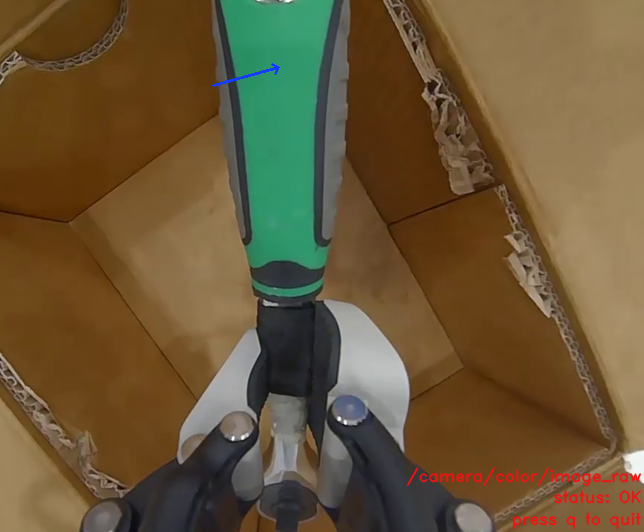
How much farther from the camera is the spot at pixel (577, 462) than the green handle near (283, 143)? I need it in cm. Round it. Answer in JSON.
{"value_cm": 10}
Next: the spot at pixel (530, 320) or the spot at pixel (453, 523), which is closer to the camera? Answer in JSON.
{"value": "spot at pixel (453, 523)"}
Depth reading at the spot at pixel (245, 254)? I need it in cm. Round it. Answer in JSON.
{"value_cm": 31}
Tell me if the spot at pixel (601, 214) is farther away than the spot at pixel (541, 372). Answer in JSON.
{"value": false}
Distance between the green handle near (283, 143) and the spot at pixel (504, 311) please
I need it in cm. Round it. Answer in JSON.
{"value_cm": 18}
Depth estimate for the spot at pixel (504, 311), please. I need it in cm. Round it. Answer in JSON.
{"value_cm": 21}
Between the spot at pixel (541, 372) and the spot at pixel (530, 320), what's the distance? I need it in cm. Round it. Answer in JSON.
{"value_cm": 4}
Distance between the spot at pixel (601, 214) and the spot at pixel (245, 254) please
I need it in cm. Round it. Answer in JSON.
{"value_cm": 24}
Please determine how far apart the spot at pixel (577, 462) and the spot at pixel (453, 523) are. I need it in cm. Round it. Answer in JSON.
{"value_cm": 18}
